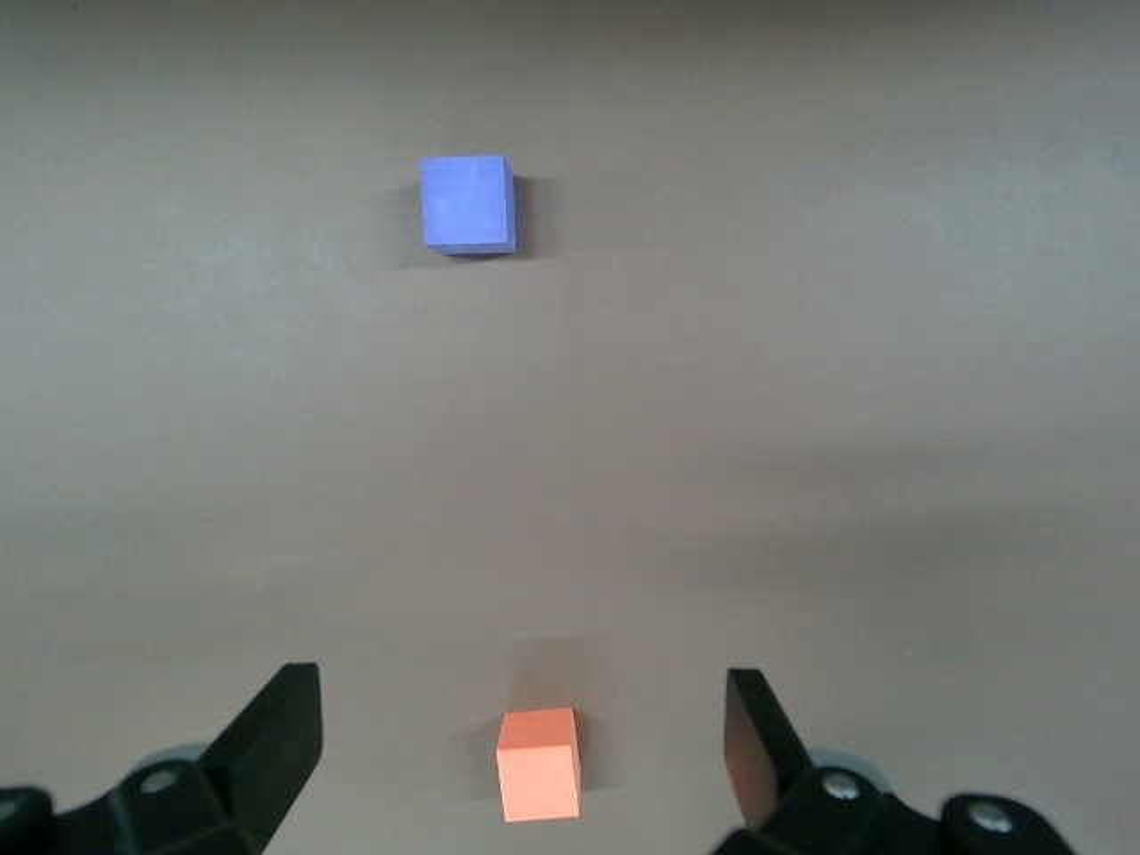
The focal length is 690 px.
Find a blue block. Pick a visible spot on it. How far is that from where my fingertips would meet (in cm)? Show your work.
Where the fingertips would meet: pixel (529, 681), depth ≈ 16.4 cm
Blue block: pixel (465, 191), depth ≈ 48.5 cm
Ahead = object depth - fingertip depth = 48.5 - 16.4 = 32.1 cm
Right of the fingertips ≈ -6.6 cm
Down from the fingertips ≈ -22.8 cm
Total distance = sqrt(ahead^2 + right^2 + down^2) = sqrt(32.1^2 + (-6.6)^2 + (-22.8)^2) = 39.9 cm
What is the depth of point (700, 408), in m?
0.57
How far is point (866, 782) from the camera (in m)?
0.10
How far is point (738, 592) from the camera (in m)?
0.59
